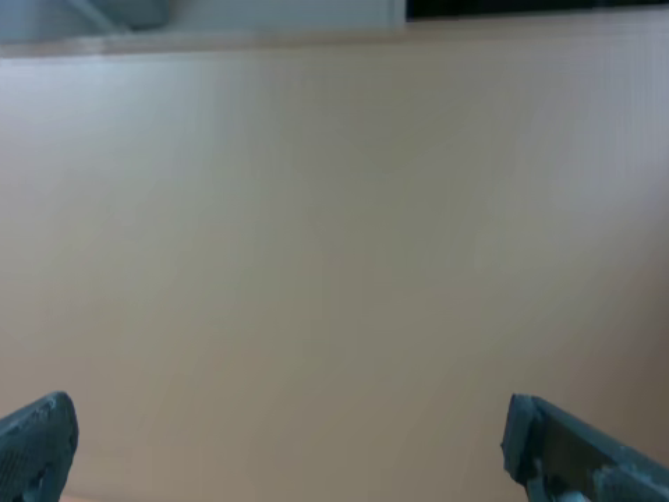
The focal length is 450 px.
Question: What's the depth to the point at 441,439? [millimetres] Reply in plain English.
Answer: Around 623 mm.

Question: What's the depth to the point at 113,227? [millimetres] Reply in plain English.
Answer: Around 726 mm.

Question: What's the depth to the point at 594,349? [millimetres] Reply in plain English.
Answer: Around 610 mm.

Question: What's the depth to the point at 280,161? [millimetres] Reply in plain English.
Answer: Around 699 mm.

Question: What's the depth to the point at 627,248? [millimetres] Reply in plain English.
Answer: Around 618 mm.

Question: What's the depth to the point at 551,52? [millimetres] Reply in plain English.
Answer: Around 659 mm.

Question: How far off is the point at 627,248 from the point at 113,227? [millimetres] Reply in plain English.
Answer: ~759 mm

